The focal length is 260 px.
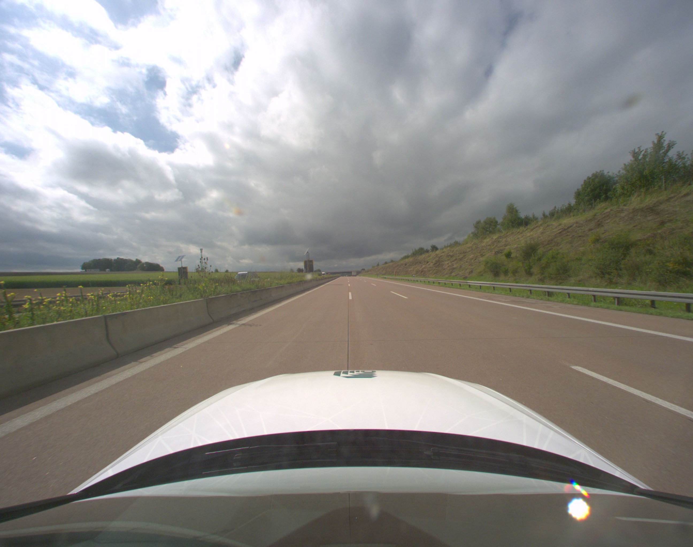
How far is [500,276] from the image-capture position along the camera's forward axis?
2591cm

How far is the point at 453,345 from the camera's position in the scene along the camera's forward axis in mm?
5346

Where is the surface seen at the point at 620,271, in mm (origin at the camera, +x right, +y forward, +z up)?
(15162, 14584, 20)

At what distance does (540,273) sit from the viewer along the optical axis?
788 inches

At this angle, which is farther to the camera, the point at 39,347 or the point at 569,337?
the point at 569,337

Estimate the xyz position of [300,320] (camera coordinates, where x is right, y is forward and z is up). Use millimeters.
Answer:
(-1679, 8621, -1585)

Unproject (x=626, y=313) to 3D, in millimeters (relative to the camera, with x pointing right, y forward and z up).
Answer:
(9471, 8938, -1419)

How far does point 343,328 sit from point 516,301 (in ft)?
34.6

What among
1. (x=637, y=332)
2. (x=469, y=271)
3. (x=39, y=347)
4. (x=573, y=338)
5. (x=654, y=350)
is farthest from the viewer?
(x=469, y=271)

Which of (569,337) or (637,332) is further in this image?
(637,332)

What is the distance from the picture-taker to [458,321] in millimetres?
7938

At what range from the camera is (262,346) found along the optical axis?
5501 mm

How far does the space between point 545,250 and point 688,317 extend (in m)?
19.1

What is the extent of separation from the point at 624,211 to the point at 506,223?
25.7 metres

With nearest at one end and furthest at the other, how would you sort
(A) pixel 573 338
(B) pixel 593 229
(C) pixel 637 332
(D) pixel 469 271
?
1. (A) pixel 573 338
2. (C) pixel 637 332
3. (B) pixel 593 229
4. (D) pixel 469 271

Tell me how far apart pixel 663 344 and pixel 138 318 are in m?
11.0

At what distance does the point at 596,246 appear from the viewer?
18.5 m

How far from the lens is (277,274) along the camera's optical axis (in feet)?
69.5

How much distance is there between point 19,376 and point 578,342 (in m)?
9.48

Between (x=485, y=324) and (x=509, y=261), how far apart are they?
24250mm

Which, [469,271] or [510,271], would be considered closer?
[510,271]

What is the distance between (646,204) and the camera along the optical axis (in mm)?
20097

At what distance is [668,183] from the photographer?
2001 cm
